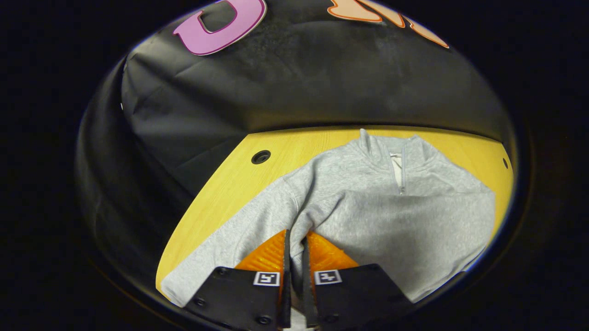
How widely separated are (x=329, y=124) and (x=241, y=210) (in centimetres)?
31.7

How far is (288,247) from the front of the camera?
0.352ft

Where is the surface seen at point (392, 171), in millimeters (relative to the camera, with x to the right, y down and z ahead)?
(174, 4, 223)

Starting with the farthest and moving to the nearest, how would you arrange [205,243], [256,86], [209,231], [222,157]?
[222,157], [256,86], [209,231], [205,243]

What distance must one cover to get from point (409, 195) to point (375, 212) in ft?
0.281

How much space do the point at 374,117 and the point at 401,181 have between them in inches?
7.81

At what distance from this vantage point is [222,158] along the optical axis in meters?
0.503

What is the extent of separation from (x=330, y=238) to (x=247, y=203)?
0.165 m

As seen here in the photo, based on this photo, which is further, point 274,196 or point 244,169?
point 244,169

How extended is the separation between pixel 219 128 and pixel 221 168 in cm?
14.0

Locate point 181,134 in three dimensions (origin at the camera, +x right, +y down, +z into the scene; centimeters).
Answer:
(-37.7, -13.0, 37.4)

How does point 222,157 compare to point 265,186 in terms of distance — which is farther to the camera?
point 222,157

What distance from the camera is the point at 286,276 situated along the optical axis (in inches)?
2.64

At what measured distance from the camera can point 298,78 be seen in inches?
10.52

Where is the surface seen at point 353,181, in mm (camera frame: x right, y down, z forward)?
(99, 23, 237)

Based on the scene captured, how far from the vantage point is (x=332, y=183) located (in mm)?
248

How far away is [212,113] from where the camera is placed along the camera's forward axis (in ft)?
1.162

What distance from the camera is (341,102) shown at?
0.301 m

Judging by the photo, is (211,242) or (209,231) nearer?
(211,242)

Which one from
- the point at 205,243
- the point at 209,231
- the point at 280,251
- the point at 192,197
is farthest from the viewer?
the point at 192,197

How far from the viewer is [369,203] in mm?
164

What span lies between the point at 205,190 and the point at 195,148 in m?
0.219

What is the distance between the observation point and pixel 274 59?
22.7 centimetres
